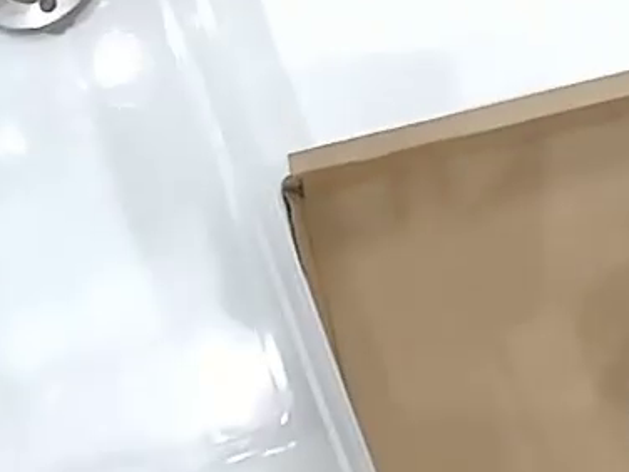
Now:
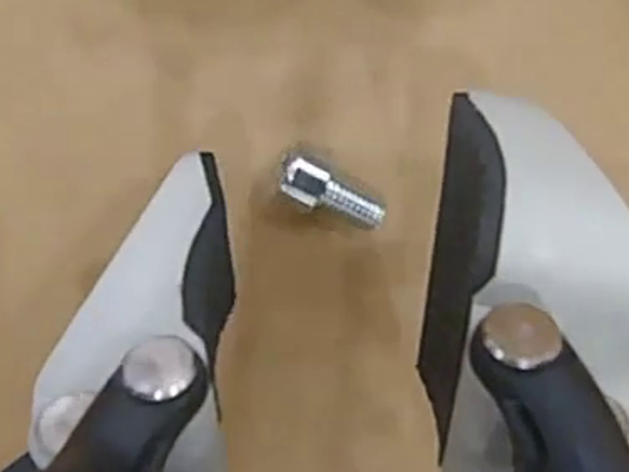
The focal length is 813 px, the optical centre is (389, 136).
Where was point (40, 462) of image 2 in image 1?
on the gripper
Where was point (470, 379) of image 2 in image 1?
on the gripper
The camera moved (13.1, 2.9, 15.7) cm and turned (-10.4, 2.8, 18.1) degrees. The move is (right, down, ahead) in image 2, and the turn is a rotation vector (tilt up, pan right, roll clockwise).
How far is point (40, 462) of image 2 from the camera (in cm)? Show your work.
Same point in image 1: it moves with the camera, so can't triangulate
Estimated depth ≈ 8.1 cm
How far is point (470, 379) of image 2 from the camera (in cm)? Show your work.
Same point in image 1: it moves with the camera, so can't triangulate
Estimated depth ≈ 8.9 cm
